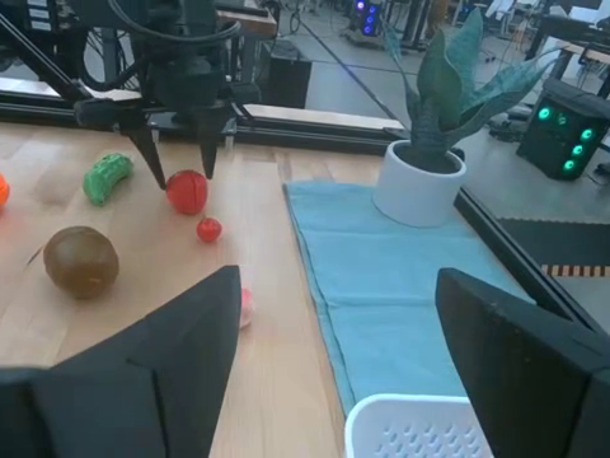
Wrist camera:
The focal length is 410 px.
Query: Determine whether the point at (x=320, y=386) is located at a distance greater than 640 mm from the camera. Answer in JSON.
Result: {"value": false}
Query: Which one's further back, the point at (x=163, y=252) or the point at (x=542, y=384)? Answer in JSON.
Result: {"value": "point at (x=163, y=252)"}
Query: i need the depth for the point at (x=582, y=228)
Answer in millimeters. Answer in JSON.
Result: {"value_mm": 2410}
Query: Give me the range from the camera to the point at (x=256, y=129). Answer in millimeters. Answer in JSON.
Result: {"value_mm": 644}
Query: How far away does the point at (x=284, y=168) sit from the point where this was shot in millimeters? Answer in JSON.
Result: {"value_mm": 584}
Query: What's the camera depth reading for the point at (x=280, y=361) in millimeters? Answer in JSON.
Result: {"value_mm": 315}
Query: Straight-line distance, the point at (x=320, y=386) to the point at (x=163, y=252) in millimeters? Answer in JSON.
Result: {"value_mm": 196}
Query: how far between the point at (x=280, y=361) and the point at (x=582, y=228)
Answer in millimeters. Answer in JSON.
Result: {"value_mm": 2656}
